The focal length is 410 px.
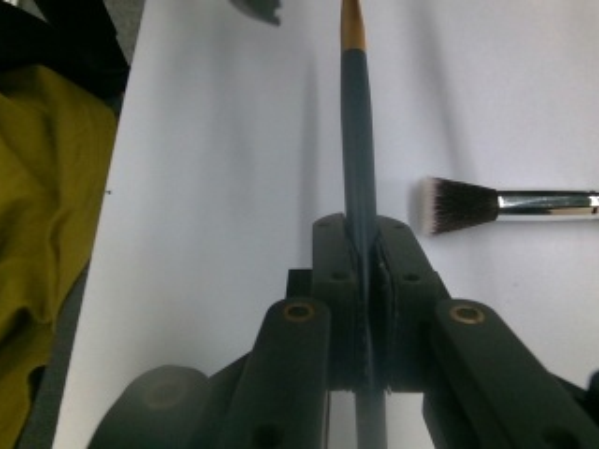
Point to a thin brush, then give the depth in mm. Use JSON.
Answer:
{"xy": [358, 120], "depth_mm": 92}

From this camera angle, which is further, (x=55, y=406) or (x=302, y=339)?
(x=55, y=406)

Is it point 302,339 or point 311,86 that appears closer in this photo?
point 302,339

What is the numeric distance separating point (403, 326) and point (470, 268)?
0.10m

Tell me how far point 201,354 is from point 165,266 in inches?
1.65

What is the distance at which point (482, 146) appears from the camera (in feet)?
0.59

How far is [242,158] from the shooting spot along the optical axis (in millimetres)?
194

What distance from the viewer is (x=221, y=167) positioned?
0.636 feet

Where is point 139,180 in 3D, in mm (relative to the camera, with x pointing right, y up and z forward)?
(-76, 21, 198)

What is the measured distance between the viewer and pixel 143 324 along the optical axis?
17.6cm

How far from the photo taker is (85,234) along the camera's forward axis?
26.2 cm

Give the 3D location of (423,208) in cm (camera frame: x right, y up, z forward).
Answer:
(5.2, 0.7, 16.6)

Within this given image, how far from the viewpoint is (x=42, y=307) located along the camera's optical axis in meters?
0.25

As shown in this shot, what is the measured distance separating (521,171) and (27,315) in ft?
0.92

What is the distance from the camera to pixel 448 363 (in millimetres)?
61

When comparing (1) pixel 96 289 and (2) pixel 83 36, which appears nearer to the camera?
(1) pixel 96 289

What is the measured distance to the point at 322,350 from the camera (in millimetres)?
60

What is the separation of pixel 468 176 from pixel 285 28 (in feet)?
0.40
